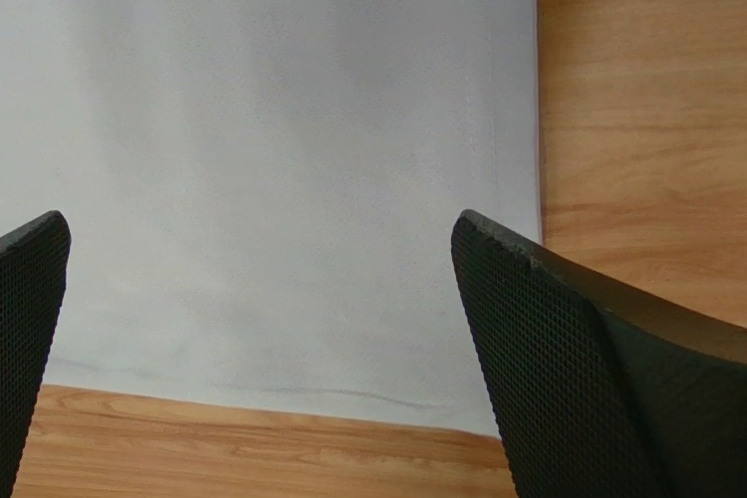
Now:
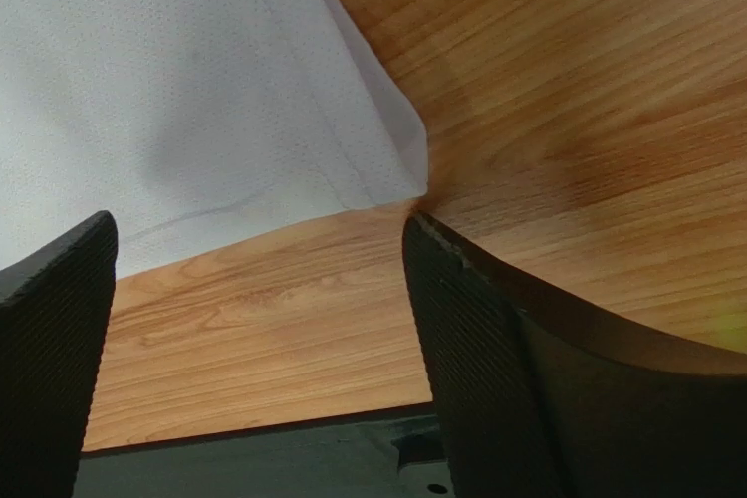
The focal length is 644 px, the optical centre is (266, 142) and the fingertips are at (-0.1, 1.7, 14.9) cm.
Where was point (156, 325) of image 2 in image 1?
[257, 443]
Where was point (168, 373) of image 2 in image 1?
[233, 478]
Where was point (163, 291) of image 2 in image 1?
[286, 424]
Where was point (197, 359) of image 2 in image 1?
[266, 476]
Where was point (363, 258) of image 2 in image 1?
[454, 456]
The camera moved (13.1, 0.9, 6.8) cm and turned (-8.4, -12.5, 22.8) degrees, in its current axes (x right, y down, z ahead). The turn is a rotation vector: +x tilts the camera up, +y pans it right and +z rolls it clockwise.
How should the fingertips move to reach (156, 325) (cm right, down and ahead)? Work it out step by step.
Match in image 1: (257, 443)
Lens distortion: small
With the camera's turn undone = (257, 443) rotated by (8.4, 12.5, -22.8) degrees = (491, 299)
Parallax in x = 491 − 156 = 335 px
Pixels from centre = 491 − 266 = 225 px
Depth = (focal length × move right − pixels from centre × move ahead) ÷ parallax = (644 × 13.1 − 225 × 6.8) ÷ 335 = (8436.4 − 1530) ÷ 335 = 6906.4 ÷ 335 = 20.6 cm
Right of the camera = (x − centre x) × depth ÷ focal length = (156 − 266) × 20.6 ÷ 644 = -3.5 cm
Down from the camera = (y − centre y) × depth ÷ focal length = (325 − 142) × 20.6 ÷ 644 = 5.9 cm
Offset = (right, down, depth) − fingertips = (-3.5, 5.9, 20.6) − (-0.1, 1.7, 14.9) = (-3.4, 4.2, 5.7) cm
Would closing now pinch that exact spot? no
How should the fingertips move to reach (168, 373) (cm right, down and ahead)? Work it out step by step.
Match in image 1: (233, 478)
Lens distortion: small
With the camera's turn undone = (233, 478) rotated by (8.4, 12.5, -22.8) degrees = (481, 336)
Parallax in x = 481 − 168 = 313 px
Pixels from centre = 481 − 266 = 215 px
Depth = (focal length × move right − pixels from centre × move ahead) ÷ parallax = (644 × 13.1 − 215 × 6.8) ÷ 313 = (8436.4 − 1462) ÷ 313 = 6974.4 ÷ 313 = 22.3 cm
Right of the camera = (x − centre x) × depth ÷ focal length = (168 − 266) × 22.3 ÷ 644 = -3.4 cm
Down from the camera = (y − centre y) × depth ÷ focal length = (373 − 142) × 22.3 ÷ 644 = 8.0 cm
Offset = (right, down, depth) − fingertips = (-3.4, 8.0, 22.3) − (-0.1, 1.7, 14.9) = (-3.3, 6.3, 7.4) cm
Would closing now pinch that exact spot? no
